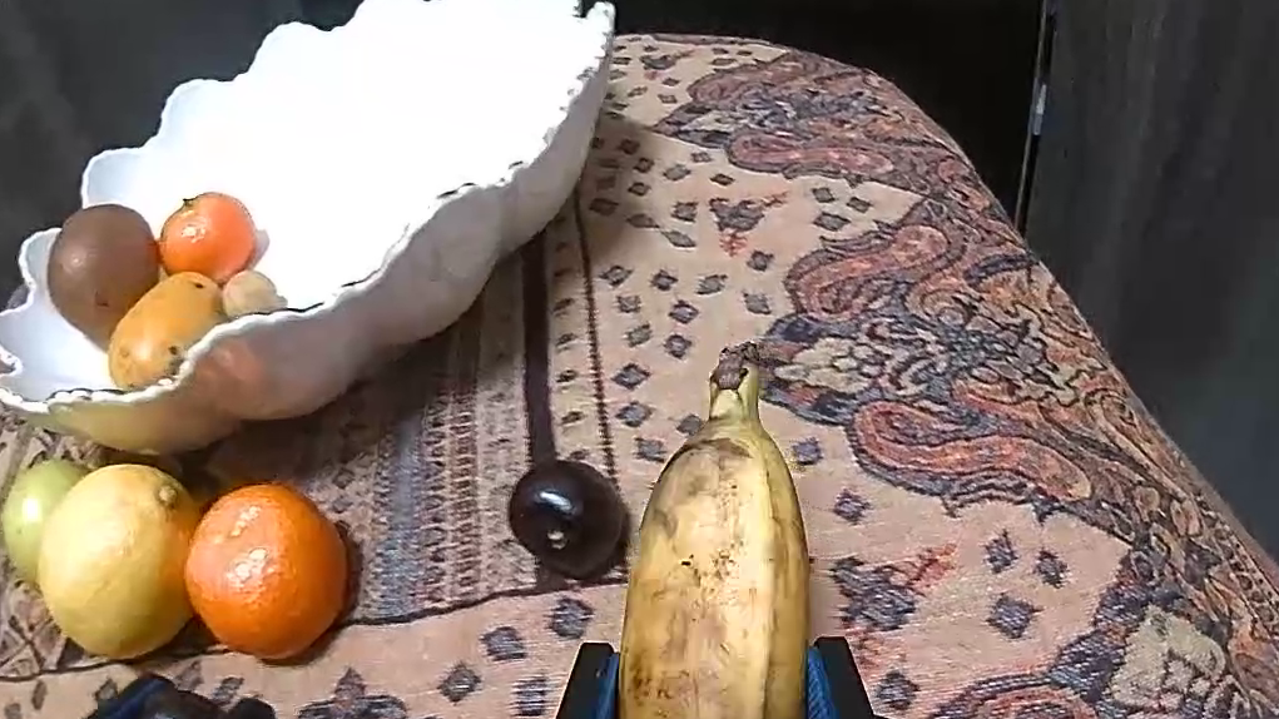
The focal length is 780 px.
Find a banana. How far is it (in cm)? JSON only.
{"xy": [715, 611], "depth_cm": 10.9}
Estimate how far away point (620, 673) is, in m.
0.113
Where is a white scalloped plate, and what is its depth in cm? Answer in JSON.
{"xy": [396, 148], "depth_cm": 32.4}
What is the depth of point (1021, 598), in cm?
16.7
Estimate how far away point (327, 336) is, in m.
0.185
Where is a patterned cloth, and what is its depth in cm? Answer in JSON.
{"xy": [1029, 571], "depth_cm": 17.0}
